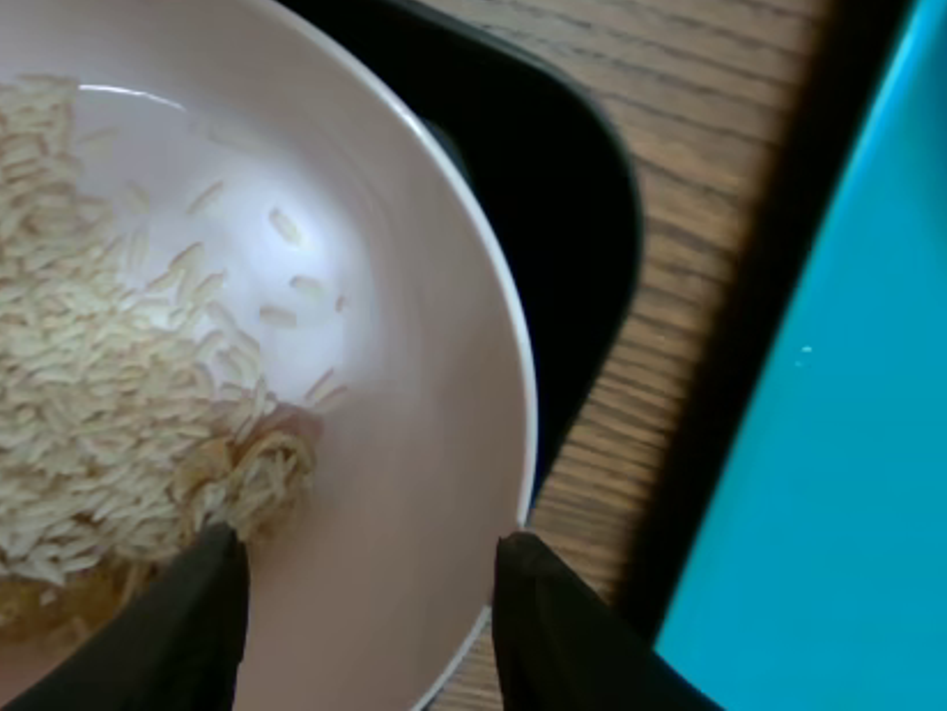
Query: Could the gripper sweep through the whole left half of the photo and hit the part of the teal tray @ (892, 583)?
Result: no
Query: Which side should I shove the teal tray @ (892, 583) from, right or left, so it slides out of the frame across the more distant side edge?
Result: right
